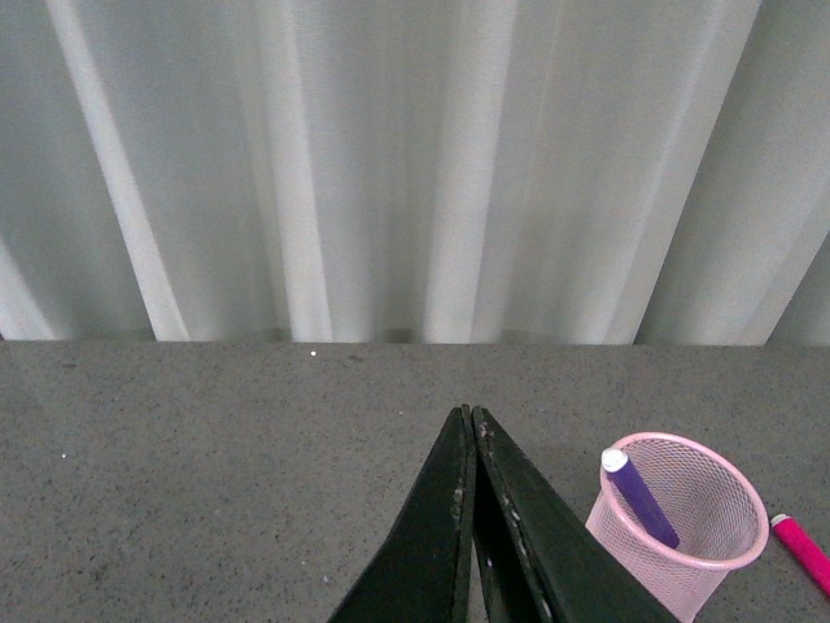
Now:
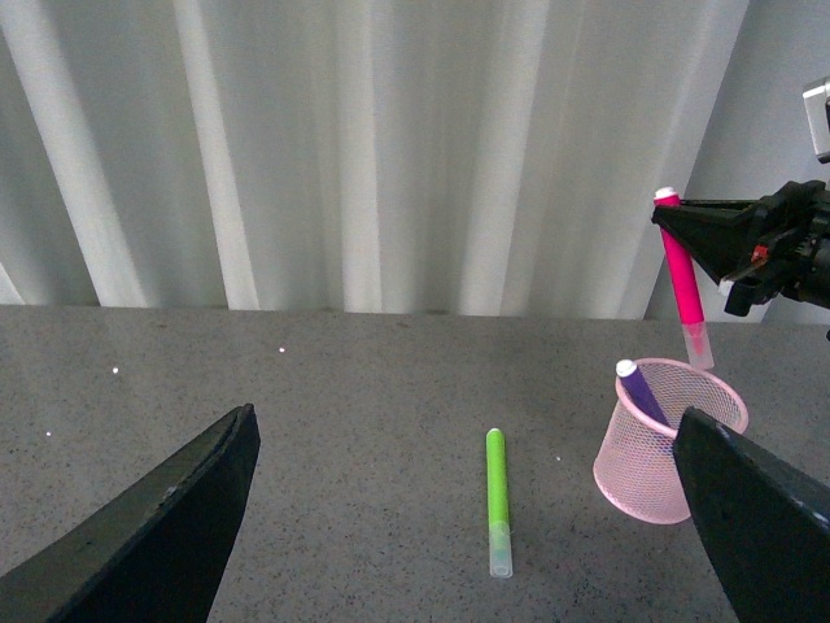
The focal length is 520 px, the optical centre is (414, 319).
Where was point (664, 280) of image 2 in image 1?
[658, 300]
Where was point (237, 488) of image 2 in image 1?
on the gripper
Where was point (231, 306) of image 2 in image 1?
[158, 337]
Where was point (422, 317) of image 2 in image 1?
[379, 347]
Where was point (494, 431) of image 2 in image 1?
hidden
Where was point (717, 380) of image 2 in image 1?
[728, 465]
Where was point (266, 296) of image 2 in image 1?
[197, 325]
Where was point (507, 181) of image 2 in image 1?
[475, 193]
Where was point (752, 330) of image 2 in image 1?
[757, 355]
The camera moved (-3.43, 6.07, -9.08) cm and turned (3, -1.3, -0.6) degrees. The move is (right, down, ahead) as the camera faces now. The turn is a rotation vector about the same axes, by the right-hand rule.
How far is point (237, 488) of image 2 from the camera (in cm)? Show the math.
Match in image 1: it moves with the camera, so can't triangulate
Depth by eye ~ 9.1 cm
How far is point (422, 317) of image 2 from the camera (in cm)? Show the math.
Match in image 1: (379, 347)
Lens distortion: small
Corrected for the turn = (379, 347) rotated by (-3, 1.3, 0.6) degrees = (390, 374)
Disparity in y = 374 - 317 = 57 px
Pixels from centre = 374 - 319 = 55 px
Depth = (focal length * move down - pixels from centre * move ahead) / disparity = (520 * 6.07 - 55 * (-9.08)) / 57 = (3156.4 - (-499.4)) / 57 = 3655.8 / 57 = 64.1 cm
